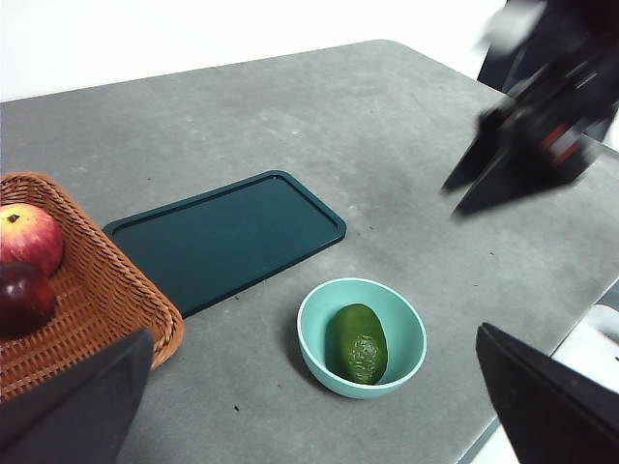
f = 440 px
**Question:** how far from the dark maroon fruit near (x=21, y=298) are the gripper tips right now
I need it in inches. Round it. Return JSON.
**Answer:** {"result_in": 14}

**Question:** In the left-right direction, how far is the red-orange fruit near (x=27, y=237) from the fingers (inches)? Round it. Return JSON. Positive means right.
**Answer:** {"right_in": -10}

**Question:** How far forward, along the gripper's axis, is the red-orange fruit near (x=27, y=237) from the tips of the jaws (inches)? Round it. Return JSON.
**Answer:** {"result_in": 11}

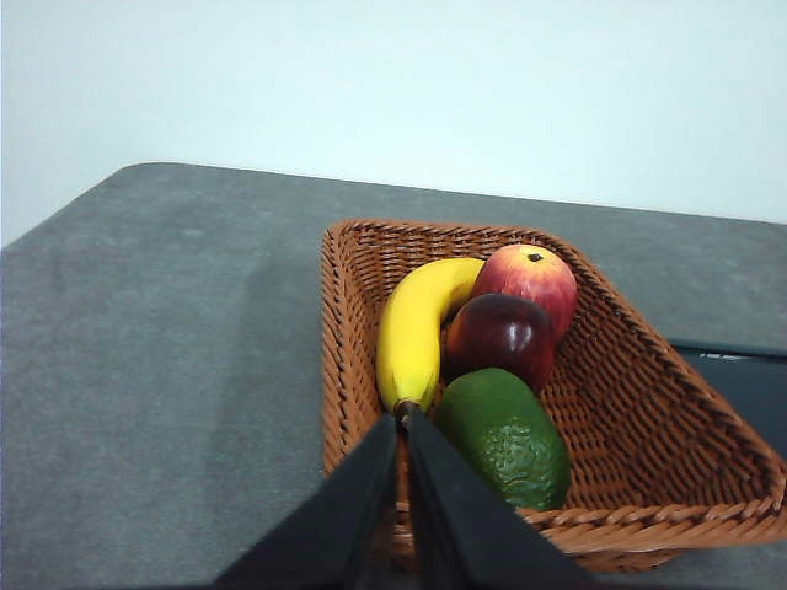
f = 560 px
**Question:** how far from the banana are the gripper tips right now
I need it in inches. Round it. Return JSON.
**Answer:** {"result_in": 8}

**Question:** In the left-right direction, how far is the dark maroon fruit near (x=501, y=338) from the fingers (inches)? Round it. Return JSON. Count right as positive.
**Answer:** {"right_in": 2}

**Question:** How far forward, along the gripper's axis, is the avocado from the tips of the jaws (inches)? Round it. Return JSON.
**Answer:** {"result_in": 4}

